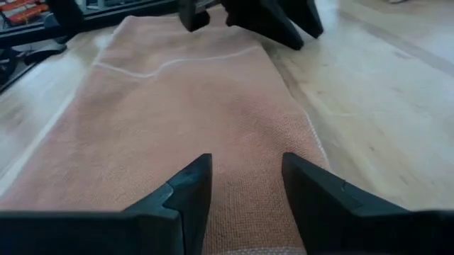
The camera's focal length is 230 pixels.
Question: can u tell if the cloth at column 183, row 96 is left or right of gripper
Answer: left

Question: Tool tip moves 4 centimeters along its heading. Still short of the cloth afterwards? Answer yes or no.
Answer: yes

